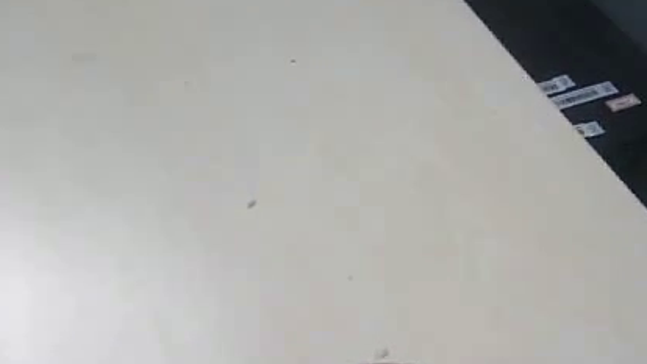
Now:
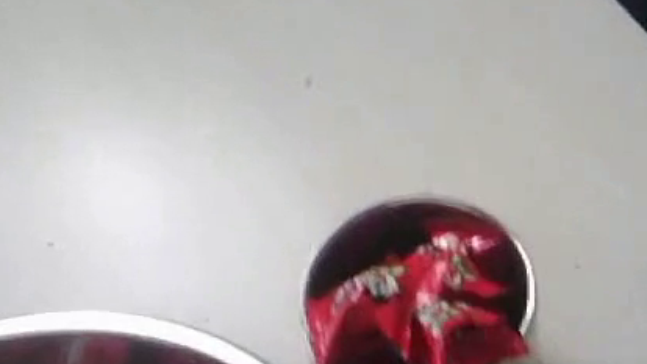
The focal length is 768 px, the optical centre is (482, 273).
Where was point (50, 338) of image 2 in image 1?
out of view
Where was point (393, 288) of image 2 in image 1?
out of view
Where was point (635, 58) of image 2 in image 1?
[621, 219]
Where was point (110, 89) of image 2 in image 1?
[5, 185]
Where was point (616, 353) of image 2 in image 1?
out of view
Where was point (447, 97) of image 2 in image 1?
[413, 237]
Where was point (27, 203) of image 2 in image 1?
out of view
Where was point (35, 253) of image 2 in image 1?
out of view
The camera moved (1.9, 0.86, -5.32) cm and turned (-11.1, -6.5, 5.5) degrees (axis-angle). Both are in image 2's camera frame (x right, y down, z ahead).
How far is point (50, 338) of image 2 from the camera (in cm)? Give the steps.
Same point in image 1: out of view, so can't triangulate
Depth by eye ≈ 25.5 cm
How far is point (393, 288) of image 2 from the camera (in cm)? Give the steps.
Same point in image 1: out of view, so can't triangulate
Depth by eye ≈ 19.9 cm
